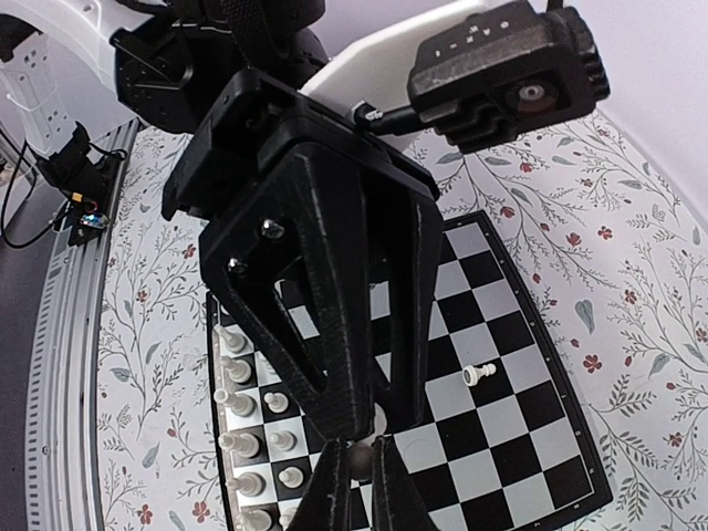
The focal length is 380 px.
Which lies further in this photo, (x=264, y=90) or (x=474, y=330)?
(x=474, y=330)

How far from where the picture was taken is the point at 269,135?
0.351 feet

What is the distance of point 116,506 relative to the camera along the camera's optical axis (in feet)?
0.84

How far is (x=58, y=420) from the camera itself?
31.1cm

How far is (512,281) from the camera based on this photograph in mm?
302

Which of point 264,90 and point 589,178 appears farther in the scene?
point 589,178

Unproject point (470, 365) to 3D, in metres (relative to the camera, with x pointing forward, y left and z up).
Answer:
(0.260, -0.084, -0.075)

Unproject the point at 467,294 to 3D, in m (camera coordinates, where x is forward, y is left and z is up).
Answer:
(0.303, -0.092, -0.026)

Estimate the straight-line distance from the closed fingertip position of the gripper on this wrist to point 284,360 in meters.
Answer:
0.04

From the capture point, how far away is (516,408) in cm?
24.6

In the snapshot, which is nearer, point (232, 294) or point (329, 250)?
point (329, 250)

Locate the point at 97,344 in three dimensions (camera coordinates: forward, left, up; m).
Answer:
(0.359, 0.298, -0.094)

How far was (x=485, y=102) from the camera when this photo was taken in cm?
9.2

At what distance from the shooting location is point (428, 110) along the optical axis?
0.10 m

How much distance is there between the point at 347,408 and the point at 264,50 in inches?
5.71

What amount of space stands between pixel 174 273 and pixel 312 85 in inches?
13.57

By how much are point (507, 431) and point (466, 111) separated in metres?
0.23

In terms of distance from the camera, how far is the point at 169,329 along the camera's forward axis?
0.35 m

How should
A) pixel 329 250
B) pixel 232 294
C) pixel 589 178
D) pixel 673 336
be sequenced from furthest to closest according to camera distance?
pixel 589 178, pixel 673 336, pixel 232 294, pixel 329 250

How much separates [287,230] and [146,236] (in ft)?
1.36

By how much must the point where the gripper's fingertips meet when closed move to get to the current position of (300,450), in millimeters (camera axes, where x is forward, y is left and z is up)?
(163, 43, -88)

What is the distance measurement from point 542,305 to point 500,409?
105mm

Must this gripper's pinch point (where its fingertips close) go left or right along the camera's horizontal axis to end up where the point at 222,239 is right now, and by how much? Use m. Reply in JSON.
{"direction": "left", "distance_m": 0.044}

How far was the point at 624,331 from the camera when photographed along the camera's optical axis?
0.891 feet

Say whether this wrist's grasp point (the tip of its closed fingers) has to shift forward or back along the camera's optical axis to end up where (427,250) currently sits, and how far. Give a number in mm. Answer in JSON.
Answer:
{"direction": "forward", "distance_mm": 34}

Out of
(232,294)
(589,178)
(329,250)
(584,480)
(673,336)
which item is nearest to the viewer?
(329,250)

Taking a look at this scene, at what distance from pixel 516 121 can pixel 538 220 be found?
11.30 inches
